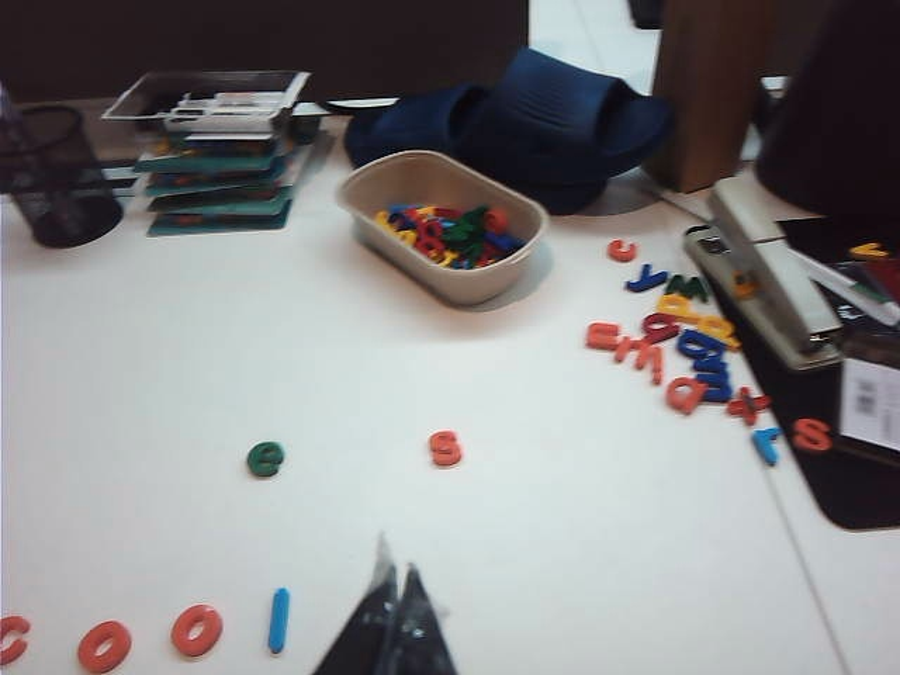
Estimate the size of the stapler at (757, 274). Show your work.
True span ≈ 14.8 cm
Opposite edges: (710, 206), (822, 366)
Apparent span = sqrt((822 - 710)^2 + (366 - 206)^2) = 195 px
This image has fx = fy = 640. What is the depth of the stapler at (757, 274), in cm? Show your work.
Distance = focal length * true span / apparent span = 640 * 14.8 / 195 = 48.6 cm
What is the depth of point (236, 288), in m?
0.539
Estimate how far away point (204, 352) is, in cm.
48.7
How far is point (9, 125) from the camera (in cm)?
56.8
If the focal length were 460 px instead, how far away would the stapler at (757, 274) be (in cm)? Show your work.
Distance = focal length * true span / apparent span = 460 * 14.8 / 195 = 34.9 cm
